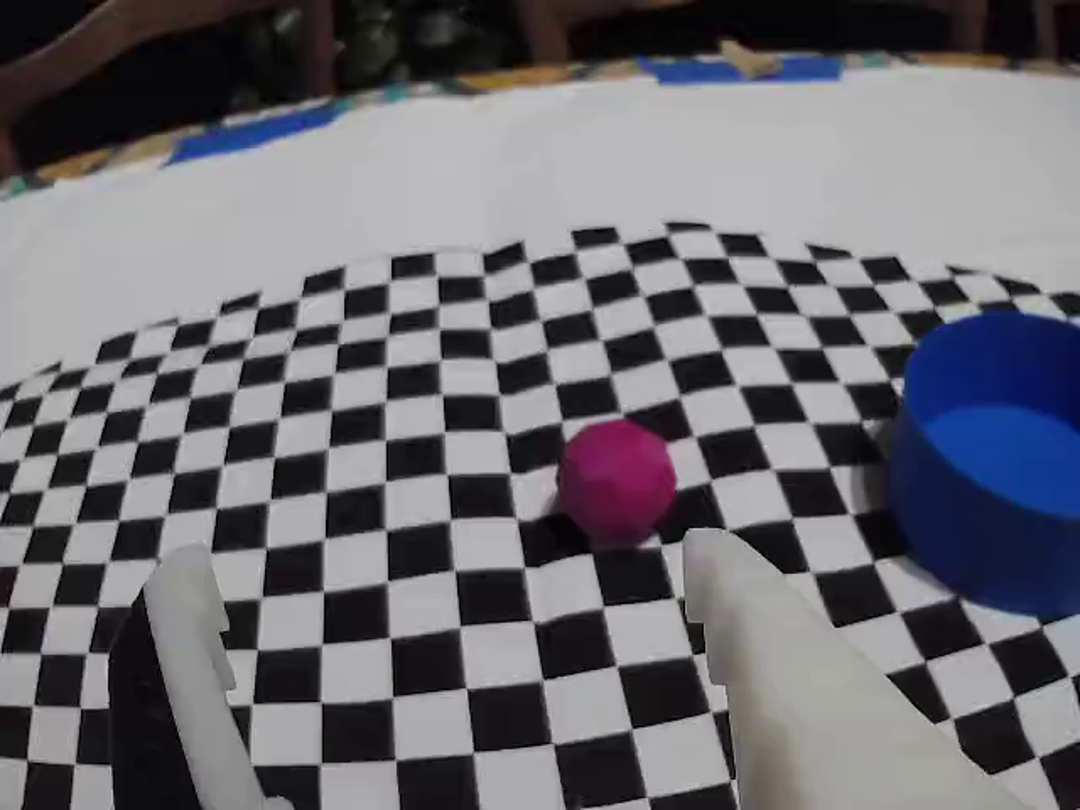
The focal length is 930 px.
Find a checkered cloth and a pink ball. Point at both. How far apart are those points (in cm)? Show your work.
Checkered cloth: at (358, 431), depth ≈ 30.8 cm
Pink ball: at (616, 473), depth ≈ 24.9 cm
Gap in the image plane ≈ 8.8 cm
Depth gap = 30.8 − 24.9 = 5.9 cm
Distance = √(gap in the image plane² + depth gap²) = √(8.8² + 5.9²) = 10.6 cm
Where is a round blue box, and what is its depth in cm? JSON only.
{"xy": [976, 397], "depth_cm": 30.7}
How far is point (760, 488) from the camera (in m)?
0.279
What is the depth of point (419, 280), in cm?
38.2
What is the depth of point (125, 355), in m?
0.356
